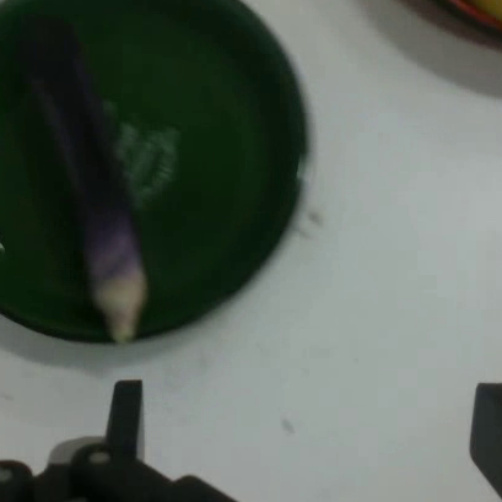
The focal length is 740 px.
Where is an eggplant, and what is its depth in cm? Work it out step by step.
Pixel: (60, 80)
Endpoints: (41, 19), (137, 329)
Span in the image = √((137 − 41)² + (329 − 19)²) = 325 px
Actual span ≈ 19.1 cm
Distance = focal length × actual span ÷ span in the image = 740 × 19.1 ÷ 325 = 43.5 cm
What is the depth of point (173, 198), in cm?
42.8
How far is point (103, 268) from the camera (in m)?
0.383
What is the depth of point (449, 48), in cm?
43.4
